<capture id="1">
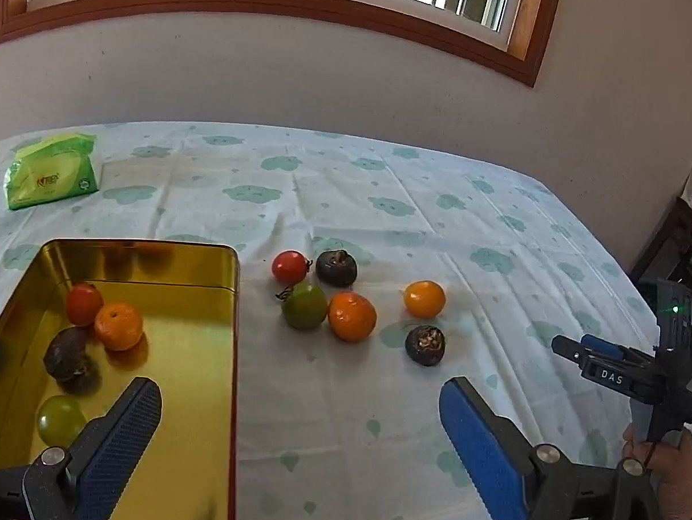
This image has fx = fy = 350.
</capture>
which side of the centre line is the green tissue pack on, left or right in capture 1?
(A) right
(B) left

B

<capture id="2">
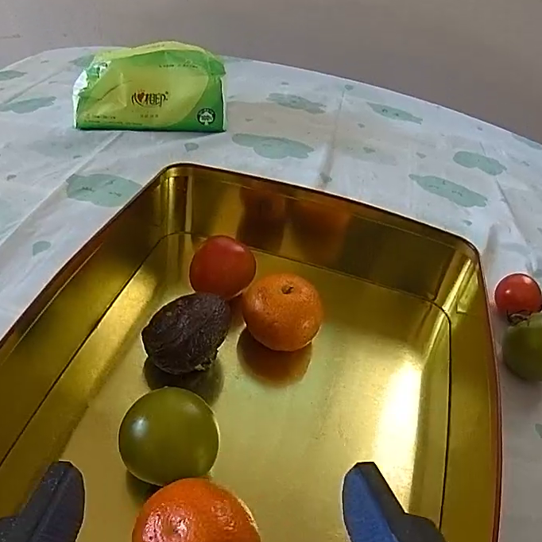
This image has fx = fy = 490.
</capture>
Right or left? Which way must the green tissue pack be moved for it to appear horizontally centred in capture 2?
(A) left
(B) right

B

